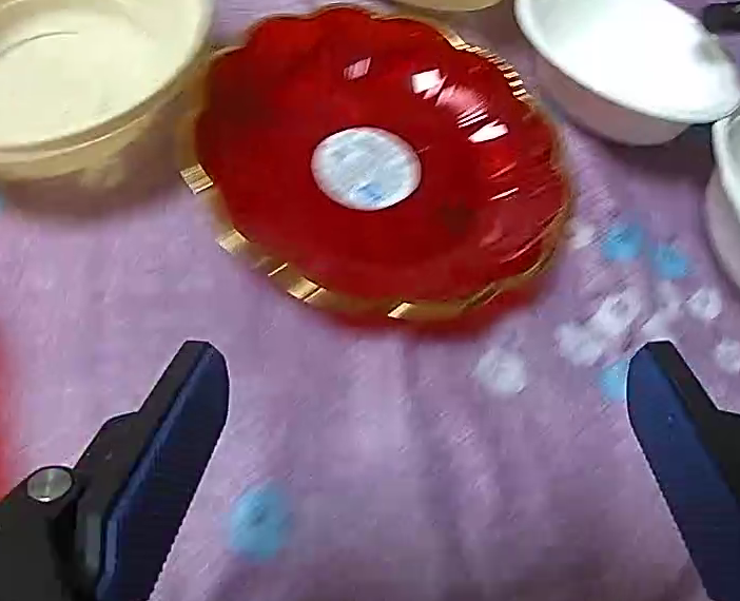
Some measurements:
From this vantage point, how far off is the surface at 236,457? 210 millimetres.
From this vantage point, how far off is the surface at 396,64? 298 millimetres.
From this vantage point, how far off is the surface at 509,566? 210 millimetres.
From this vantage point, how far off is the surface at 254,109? 271 millimetres.
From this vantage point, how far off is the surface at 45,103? 257 millimetres.
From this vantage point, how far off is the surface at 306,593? 193 millimetres.
